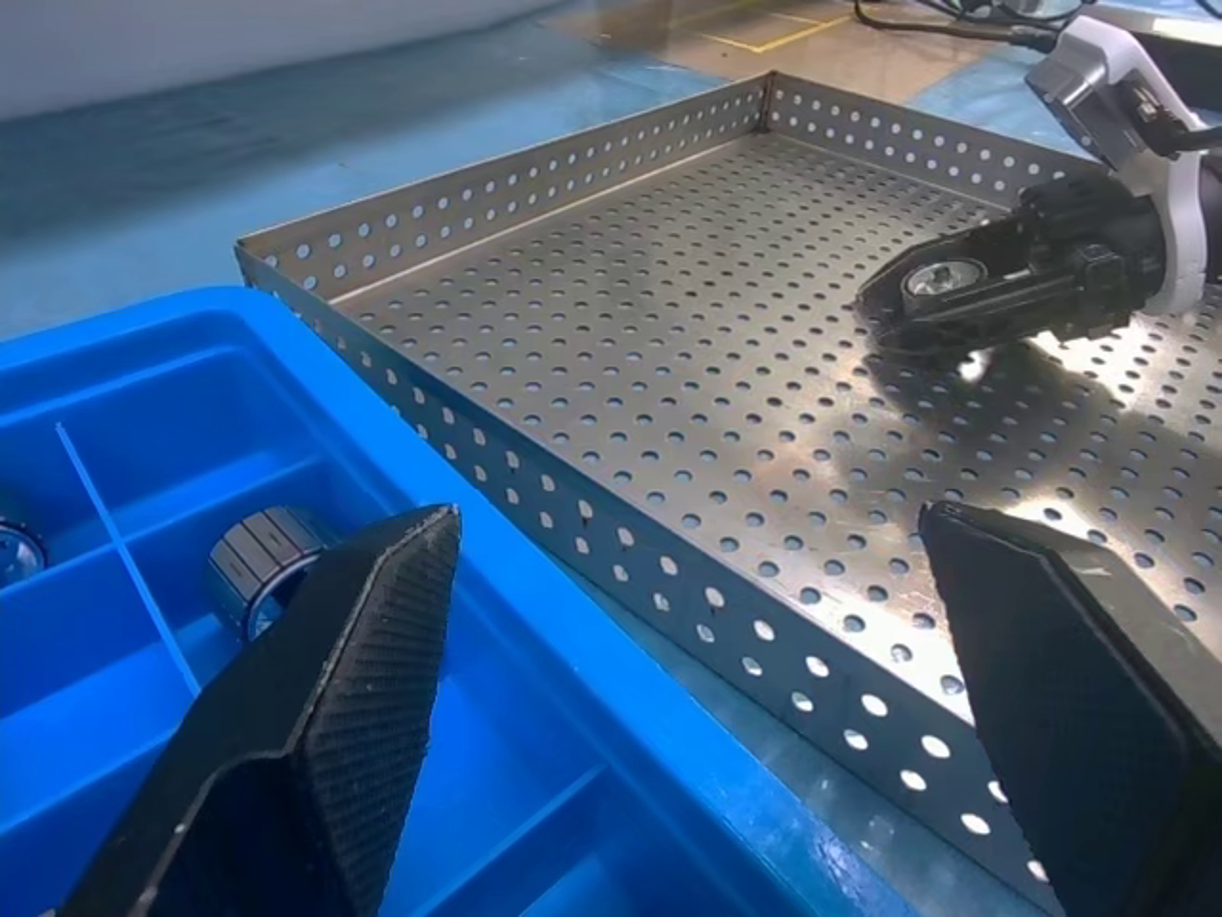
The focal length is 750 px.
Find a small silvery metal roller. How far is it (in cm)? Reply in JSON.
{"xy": [264, 554], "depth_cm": 17.4}
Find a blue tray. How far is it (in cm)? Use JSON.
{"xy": [579, 791], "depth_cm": 13.3}
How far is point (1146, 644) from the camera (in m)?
0.065
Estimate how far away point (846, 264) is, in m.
0.381
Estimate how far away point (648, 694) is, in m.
0.129
